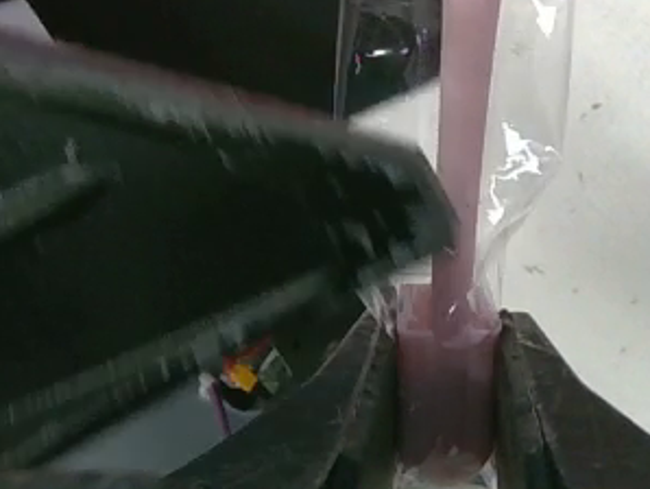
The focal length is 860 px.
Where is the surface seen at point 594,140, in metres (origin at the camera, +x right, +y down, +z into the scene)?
(0.118, -0.046, 0.366)

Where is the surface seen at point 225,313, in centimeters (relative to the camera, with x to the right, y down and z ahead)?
(-1.0, 0.7, 9.4)

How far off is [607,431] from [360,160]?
3.8 centimetres

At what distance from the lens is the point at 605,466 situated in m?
0.078

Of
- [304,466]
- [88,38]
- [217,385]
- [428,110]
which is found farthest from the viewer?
[217,385]

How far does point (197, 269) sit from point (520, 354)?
0.049m

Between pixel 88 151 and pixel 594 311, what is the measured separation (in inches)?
12.28

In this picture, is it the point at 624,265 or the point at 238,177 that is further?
the point at 624,265

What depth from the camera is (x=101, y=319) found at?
0.097 m

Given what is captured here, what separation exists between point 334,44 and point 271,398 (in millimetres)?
384

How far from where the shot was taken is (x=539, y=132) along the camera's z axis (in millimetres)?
115

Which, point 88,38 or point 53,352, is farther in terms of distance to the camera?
point 88,38

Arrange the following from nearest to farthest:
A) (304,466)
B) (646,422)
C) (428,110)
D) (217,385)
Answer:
(304,466) → (428,110) → (646,422) → (217,385)

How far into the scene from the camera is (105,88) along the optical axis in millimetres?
86

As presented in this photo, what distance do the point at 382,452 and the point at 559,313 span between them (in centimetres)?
27.8

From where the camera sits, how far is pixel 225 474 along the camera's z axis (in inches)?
3.17

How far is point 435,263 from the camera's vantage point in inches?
4.83

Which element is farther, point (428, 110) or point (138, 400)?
point (428, 110)

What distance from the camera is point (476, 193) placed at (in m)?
0.118

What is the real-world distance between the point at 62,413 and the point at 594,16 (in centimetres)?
32.7

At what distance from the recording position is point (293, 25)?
0.540 ft

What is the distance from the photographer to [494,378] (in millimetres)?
126

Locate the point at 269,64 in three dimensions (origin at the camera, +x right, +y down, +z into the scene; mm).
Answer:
(-10, -35, 169)
